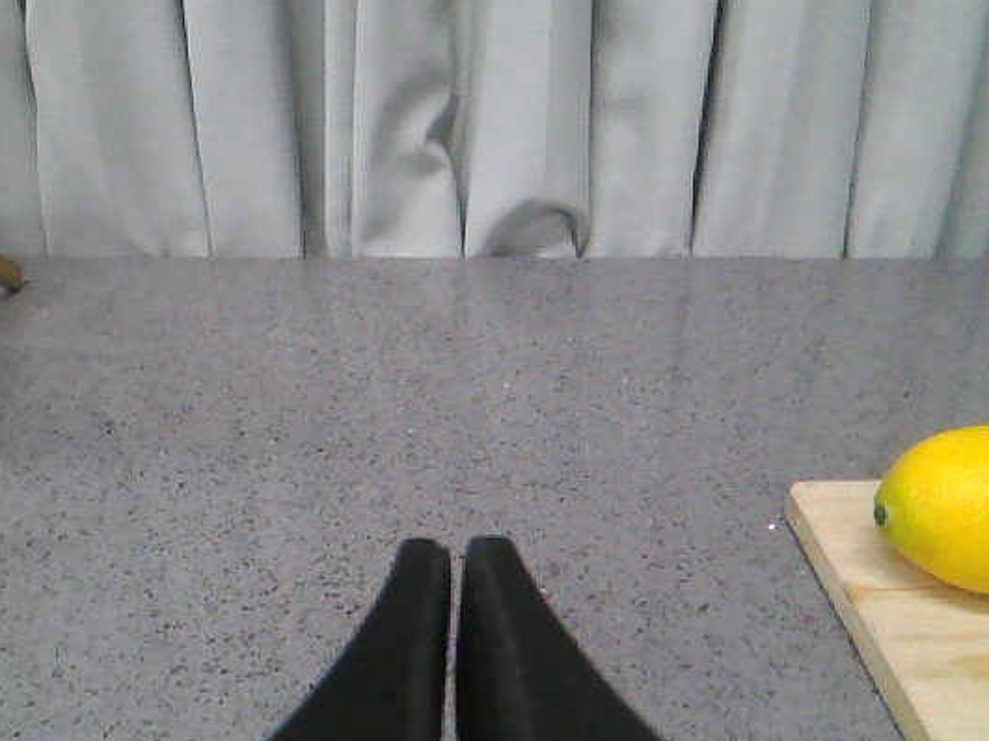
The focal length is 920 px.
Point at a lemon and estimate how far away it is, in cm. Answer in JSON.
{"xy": [963, 505], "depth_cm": 34.4}
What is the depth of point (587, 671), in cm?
8.3
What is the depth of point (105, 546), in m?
0.425
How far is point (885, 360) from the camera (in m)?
0.582
